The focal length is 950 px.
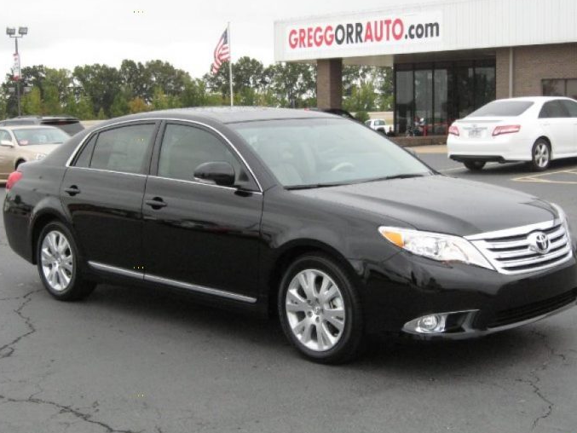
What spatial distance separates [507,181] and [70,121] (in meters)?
12.5

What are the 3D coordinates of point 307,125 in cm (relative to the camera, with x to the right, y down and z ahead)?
(15, -70, 732)

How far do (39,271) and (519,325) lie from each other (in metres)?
4.49

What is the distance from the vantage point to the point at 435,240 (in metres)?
5.67

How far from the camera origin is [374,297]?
570 cm

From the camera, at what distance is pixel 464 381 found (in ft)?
18.4

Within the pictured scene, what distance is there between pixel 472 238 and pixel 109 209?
3.15 m

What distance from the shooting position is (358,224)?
5.85m

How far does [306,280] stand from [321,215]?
1.41 feet

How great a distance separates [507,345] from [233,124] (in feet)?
8.33

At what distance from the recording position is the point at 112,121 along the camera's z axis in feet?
26.6

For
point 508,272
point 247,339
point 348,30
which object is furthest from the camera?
point 348,30

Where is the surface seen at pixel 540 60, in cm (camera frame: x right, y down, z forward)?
(877, -543, 3278)

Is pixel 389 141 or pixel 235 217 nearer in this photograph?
pixel 235 217

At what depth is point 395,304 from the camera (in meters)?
5.65

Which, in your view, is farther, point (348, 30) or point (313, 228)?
point (348, 30)

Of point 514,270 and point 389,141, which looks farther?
point 389,141

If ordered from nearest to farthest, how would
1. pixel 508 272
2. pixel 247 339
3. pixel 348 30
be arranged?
1. pixel 508 272
2. pixel 247 339
3. pixel 348 30

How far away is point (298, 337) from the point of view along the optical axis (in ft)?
20.1

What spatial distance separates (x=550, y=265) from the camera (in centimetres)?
597

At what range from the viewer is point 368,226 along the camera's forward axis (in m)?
5.81

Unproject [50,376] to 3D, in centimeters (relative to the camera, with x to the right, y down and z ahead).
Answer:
(-150, 101, 599)

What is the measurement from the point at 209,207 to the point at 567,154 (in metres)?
15.6
